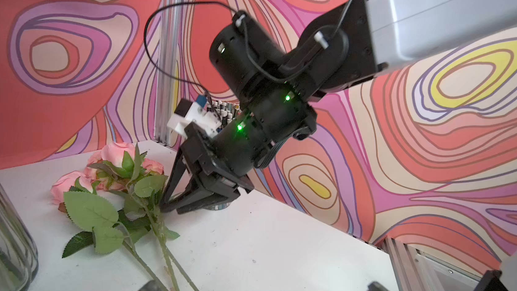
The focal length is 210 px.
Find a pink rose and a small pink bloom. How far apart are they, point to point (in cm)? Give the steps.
Pink rose: pixel (63, 184), depth ≈ 31.3 cm
Small pink bloom: pixel (112, 152), depth ≈ 33.3 cm
Difference in the image plane ≈ 7.7 cm
Depth difference = 33.3 - 31.3 = 2.0 cm
Total distance = √(difference in the image plane² + depth difference²) = √(7.7² + 2.0²) = 8.0 cm
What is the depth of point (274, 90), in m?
0.224
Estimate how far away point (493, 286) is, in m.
0.221
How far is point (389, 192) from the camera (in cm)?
50.0
